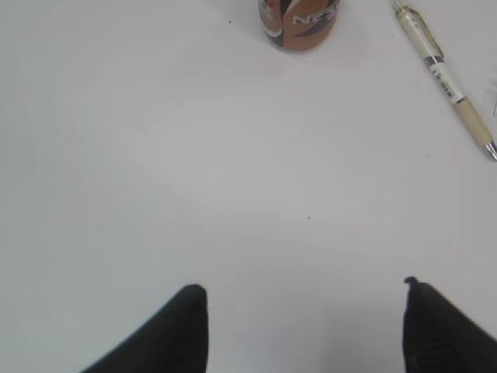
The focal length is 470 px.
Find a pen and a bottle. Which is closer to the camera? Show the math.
Pen: at (409, 17), depth ≈ 36.2 cm
Bottle: at (298, 8), depth ≈ 29.1 cm
Comparison: 29.1 < 36.2
Answer: bottle
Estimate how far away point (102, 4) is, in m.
0.362
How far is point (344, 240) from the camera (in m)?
0.360
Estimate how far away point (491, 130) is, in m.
0.369
